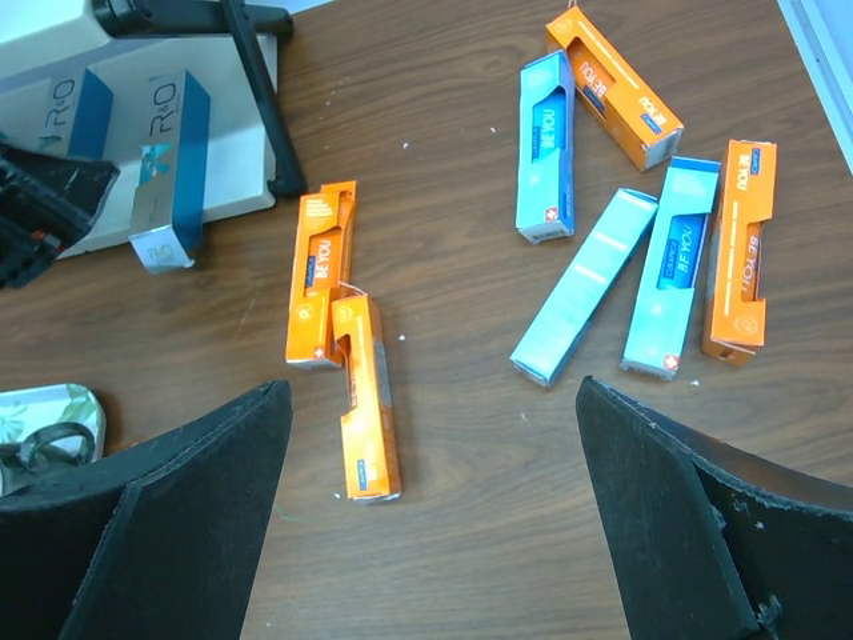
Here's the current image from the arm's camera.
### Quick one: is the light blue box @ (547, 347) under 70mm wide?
Yes.

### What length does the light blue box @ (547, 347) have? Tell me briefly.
At its longest, the light blue box @ (547, 347) measures roughly 164mm.

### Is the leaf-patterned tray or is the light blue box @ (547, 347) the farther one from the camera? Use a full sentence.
Comparing how far the leaf-patterned tray and the light blue box @ (547, 347) are from the camera, the farther is the leaf-patterned tray.

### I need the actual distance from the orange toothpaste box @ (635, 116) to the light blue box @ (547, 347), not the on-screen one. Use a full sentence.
The vector from the orange toothpaste box @ (635, 116) to the light blue box @ (547, 347) has a length of 203mm.

